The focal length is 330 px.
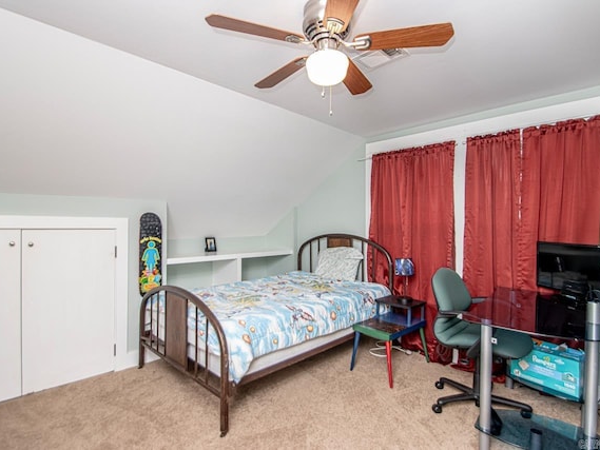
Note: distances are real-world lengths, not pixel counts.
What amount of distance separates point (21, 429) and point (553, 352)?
3890mm

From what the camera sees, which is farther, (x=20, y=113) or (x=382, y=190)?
(x=382, y=190)

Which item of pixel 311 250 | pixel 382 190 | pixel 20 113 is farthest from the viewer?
pixel 311 250

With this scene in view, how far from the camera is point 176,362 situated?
2.65 meters

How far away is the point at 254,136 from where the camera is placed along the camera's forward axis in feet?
11.2

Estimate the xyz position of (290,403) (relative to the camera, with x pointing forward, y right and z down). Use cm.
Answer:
(254, -7, 137)

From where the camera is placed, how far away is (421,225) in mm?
3612

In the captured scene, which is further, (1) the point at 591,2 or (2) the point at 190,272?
(2) the point at 190,272

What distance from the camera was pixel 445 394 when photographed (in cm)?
271

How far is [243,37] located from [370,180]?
98.8 inches

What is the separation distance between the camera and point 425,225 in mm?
3593

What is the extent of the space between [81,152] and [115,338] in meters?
1.72

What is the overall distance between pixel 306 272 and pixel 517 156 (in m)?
2.75

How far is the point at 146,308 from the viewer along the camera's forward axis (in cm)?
322

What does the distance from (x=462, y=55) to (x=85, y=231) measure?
3315 mm

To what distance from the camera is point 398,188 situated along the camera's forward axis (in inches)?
150

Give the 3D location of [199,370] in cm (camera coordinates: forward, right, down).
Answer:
(269, -82, 119)

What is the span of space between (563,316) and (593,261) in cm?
63

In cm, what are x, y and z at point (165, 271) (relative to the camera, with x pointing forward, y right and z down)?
(341, -140, 48)

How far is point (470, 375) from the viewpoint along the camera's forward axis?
3.06 metres

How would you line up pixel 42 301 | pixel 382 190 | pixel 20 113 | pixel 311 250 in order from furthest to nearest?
pixel 311 250
pixel 382 190
pixel 42 301
pixel 20 113

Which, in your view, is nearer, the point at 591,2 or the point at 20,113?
the point at 591,2

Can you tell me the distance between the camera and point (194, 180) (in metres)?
3.54
